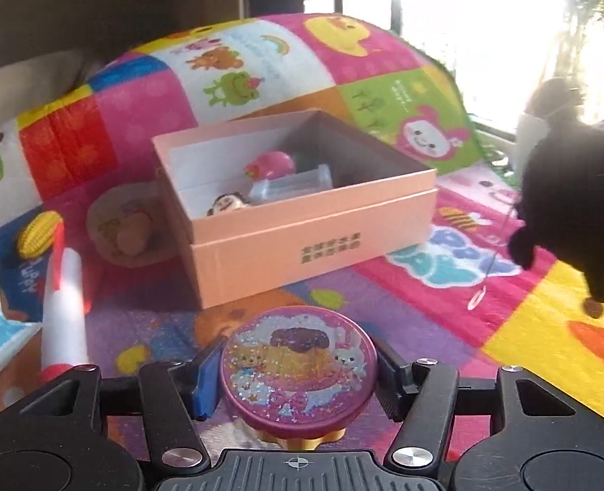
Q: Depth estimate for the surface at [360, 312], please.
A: Approx. 25.5 centimetres
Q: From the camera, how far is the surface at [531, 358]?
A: Approx. 20.9 centimetres
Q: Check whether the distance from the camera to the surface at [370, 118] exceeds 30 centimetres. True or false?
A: True
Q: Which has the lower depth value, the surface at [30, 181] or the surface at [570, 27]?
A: The surface at [30, 181]
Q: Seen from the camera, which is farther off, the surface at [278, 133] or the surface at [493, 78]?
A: The surface at [493, 78]
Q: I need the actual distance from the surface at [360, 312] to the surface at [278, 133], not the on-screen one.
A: Approx. 24.8 centimetres
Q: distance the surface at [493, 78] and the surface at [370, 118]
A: Approx. 202.7 centimetres
